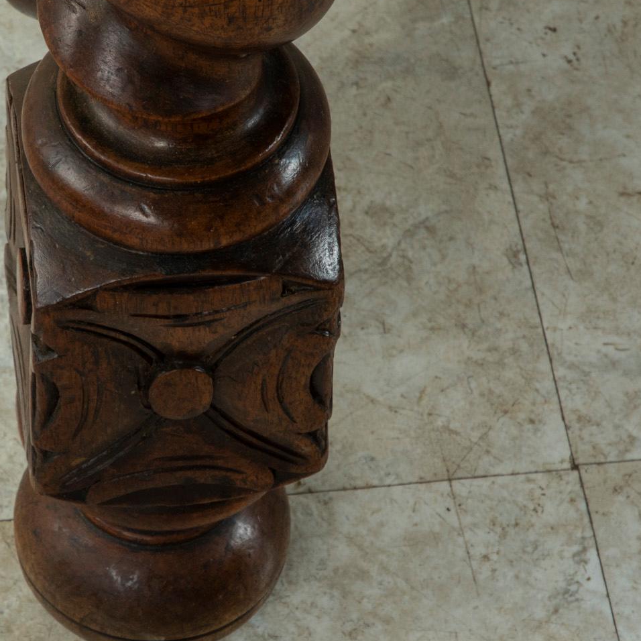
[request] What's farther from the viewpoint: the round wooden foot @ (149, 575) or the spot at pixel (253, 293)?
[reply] The round wooden foot @ (149, 575).
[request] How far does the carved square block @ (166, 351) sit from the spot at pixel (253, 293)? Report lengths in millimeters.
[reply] Approx. 29mm.
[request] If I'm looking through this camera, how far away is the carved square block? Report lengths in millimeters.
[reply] Approx. 583mm.
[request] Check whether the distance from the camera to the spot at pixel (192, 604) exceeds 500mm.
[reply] Yes.
